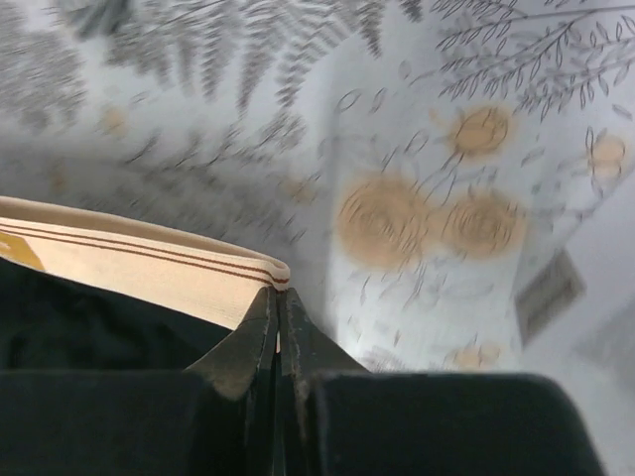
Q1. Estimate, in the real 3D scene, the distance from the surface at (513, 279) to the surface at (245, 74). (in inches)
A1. 5.9 in

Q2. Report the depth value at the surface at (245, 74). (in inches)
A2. 7.7 in

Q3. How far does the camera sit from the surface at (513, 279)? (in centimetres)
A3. 19.2 cm

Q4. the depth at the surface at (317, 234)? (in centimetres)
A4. 21.2 cm

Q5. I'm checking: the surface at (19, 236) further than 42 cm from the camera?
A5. no

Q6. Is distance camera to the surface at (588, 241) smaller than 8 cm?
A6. no

